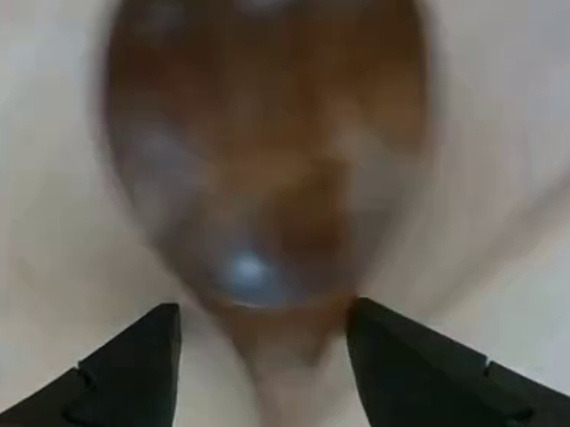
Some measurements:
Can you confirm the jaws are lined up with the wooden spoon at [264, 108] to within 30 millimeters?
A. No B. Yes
A.
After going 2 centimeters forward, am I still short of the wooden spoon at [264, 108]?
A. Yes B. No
B.
